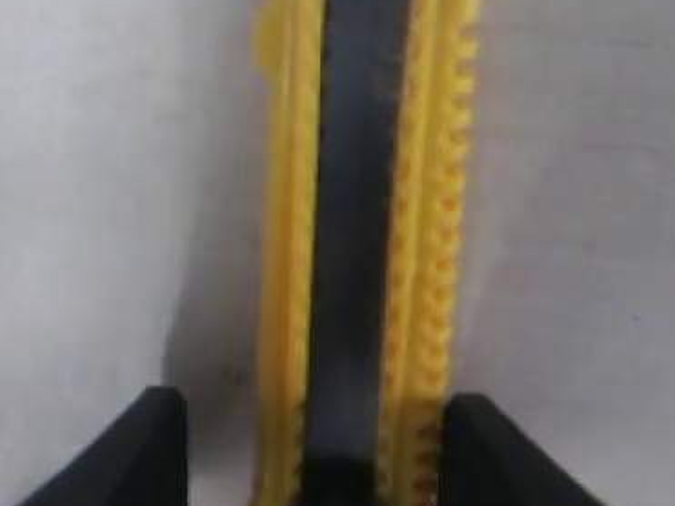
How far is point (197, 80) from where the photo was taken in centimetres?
10.8

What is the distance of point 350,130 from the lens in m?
0.102

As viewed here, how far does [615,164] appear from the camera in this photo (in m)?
0.114

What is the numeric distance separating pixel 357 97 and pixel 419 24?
10 mm

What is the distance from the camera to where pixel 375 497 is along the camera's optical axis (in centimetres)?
11.8

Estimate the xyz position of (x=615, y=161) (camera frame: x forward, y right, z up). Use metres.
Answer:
(0.114, 0.035, 0.011)

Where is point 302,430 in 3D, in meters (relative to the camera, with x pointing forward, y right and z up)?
(0.115, -0.004, -0.023)

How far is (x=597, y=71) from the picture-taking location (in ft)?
0.360

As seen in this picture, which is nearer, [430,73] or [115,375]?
[430,73]

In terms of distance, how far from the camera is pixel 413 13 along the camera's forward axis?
0.098 meters

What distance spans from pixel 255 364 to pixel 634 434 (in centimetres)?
5.4

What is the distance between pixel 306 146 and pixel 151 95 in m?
0.021

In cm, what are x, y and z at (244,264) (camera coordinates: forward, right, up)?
(11.7, -1.2, -0.2)

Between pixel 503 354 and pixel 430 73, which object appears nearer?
pixel 430 73

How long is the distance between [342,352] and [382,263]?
1.3 centimetres

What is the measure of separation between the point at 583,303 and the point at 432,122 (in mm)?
36

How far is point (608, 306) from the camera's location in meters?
0.121

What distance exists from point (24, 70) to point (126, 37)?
0.044ft

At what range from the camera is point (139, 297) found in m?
0.118

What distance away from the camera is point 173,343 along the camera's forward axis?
12.1 centimetres
